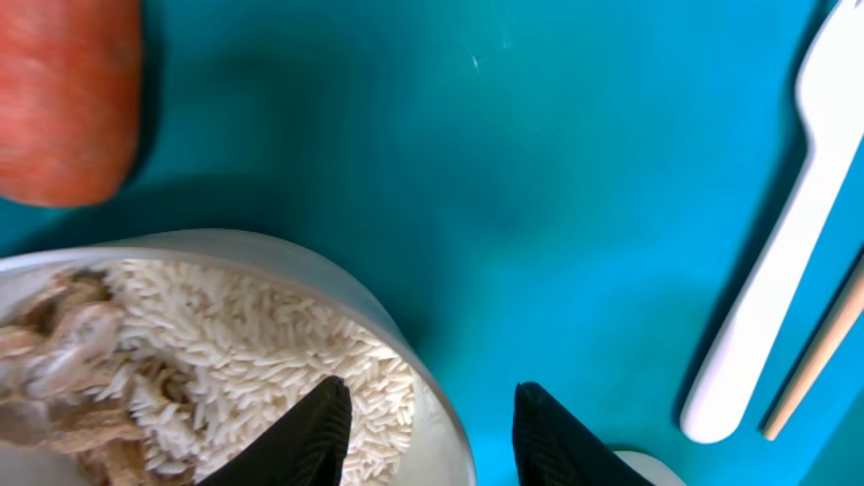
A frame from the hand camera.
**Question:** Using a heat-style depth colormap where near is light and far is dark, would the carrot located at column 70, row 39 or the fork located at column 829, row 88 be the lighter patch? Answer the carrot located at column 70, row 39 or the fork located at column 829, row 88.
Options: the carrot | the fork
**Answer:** the carrot

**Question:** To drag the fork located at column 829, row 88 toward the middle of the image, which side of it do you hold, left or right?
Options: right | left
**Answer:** left

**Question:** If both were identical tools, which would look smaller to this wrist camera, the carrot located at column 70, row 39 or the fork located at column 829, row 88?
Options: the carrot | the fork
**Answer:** the fork

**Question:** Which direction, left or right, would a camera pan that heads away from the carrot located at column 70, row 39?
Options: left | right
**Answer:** right

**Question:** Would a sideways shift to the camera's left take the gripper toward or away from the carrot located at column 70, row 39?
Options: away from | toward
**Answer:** toward

